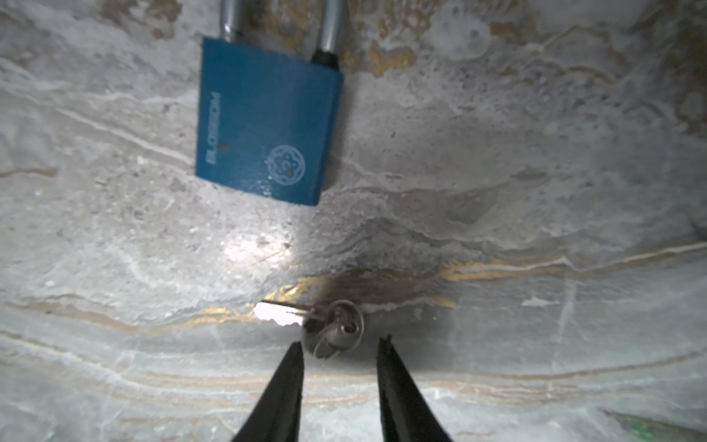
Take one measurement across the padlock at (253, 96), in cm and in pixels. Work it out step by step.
Actual size ≈ 3.6 cm
Opposite edges: (200, 93), (338, 103)
Size in the image = √((338 - 200)² + (103 - 93)²) = 138 px
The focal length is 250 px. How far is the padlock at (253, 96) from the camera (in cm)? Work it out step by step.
Depth = focal length × actual size / size in the image = 250 × 3.6 / 138 = 6.5 cm
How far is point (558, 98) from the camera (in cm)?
7.1
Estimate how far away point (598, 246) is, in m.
0.08
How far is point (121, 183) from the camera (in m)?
0.09
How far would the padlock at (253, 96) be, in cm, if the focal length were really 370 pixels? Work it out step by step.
Depth = focal length × actual size / size in the image = 370 × 3.6 / 138 = 9.7 cm
